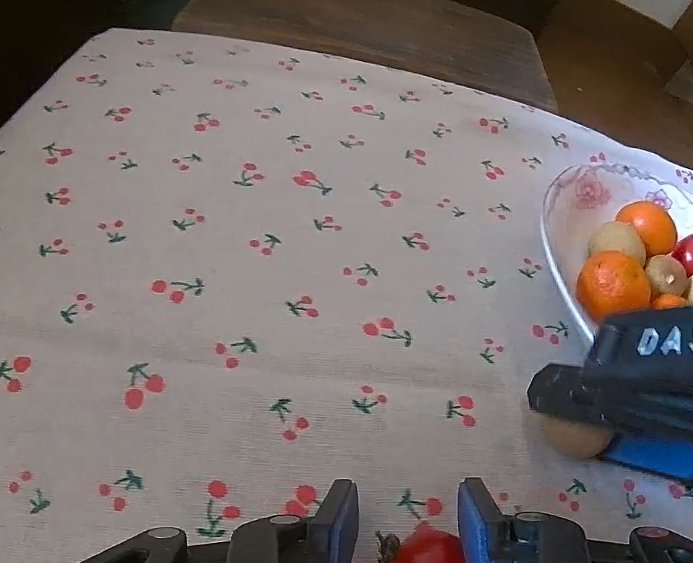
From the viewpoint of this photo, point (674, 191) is 29.1 cm away.
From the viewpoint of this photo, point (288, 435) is 17.8 cm away.
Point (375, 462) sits 17.9 cm from the camera.
